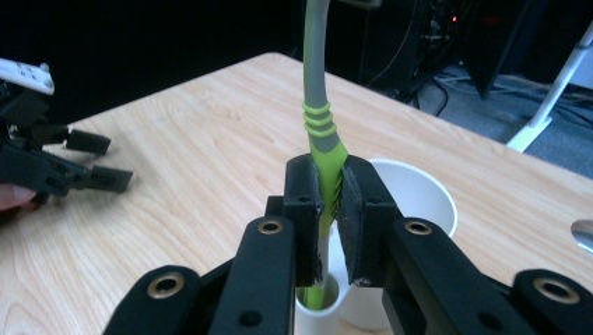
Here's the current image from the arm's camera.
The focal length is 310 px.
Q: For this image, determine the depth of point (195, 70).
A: 1127 millimetres
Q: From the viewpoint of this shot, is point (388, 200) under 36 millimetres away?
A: no
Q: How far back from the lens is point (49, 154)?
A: 266 millimetres
